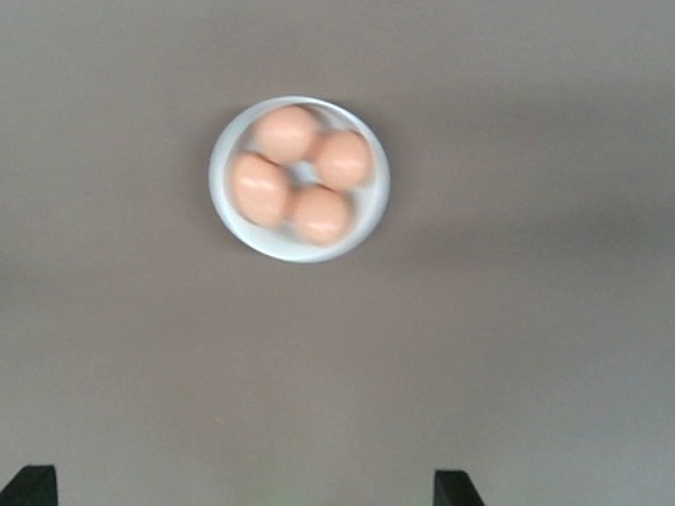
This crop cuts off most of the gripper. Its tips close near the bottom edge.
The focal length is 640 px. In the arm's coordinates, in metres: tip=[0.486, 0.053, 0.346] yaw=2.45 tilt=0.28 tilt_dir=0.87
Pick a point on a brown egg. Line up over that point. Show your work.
Brown egg: at (258, 181)
Where the gripper would land: (274, 164)
Error right in the picture ≈ -0.012 m
Error up in the picture ≈ -0.011 m
Picture right, in the arm's axes = (cos(yaw), sin(yaw)) = (cos(2.45), sin(2.45)) = (-0.770, 0.638)
Picture up, in the arm's axes = (-sin(yaw), cos(yaw)) = (-0.638, -0.770)
Move = error right × picture right + error up × picture up = -0.012 × (-0.770, 0.638) + (-0.011) × (-0.638, -0.770) = (0.016, 0.001) m
New position = tip + move = (0.486, 0.053) + (0.016, 0.001) = (0.502, 0.054) m
Length of the move = √(0.016² + 0.001²) = 0.016 m
Already lined up (within 0.02 m)? 0.016 < 0.02, so yes
